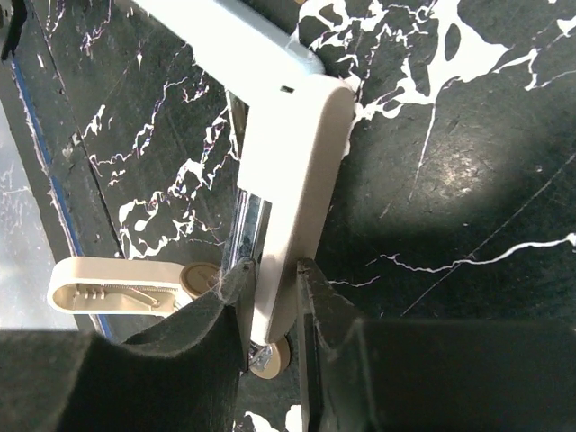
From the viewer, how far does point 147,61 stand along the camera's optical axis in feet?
0.703

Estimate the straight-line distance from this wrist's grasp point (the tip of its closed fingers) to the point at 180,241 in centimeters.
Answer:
9.5

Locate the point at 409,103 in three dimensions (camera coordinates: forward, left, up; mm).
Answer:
(126, -39, 36)

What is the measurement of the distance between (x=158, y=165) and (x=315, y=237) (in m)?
0.124

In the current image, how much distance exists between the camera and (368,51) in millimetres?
132

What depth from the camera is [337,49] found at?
0.139m

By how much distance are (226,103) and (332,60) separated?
5.9cm

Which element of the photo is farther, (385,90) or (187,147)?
(187,147)

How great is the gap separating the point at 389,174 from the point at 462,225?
0.029m

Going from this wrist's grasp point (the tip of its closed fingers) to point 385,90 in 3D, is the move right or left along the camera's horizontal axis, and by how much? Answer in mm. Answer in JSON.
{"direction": "right", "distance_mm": 38}

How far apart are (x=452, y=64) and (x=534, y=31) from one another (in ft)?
0.071

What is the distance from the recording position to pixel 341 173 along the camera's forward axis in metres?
0.147

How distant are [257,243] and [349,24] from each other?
84 millimetres

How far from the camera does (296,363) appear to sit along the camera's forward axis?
18.0 centimetres

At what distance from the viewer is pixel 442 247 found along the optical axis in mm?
127

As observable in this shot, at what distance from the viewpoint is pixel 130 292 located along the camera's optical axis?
0.190 metres

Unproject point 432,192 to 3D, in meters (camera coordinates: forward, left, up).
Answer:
(0.126, -0.047, 0.008)

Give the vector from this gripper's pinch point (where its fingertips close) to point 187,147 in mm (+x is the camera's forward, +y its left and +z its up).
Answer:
(56, 47, 55)

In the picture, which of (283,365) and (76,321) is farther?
(76,321)

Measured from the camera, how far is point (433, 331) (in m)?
0.034

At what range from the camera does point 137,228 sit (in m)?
0.254

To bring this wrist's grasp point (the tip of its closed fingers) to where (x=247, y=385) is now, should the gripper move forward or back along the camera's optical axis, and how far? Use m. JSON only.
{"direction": "forward", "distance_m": 0.059}

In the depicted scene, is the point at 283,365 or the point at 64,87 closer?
the point at 283,365

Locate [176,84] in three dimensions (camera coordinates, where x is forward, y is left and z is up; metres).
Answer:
(0.202, 0.057, 0.068)

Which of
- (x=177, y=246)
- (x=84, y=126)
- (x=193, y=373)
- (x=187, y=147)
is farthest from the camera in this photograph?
(x=84, y=126)

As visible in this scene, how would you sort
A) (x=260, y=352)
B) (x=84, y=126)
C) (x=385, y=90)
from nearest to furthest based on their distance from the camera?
(x=385, y=90) → (x=260, y=352) → (x=84, y=126)

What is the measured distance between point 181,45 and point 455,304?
17.0cm
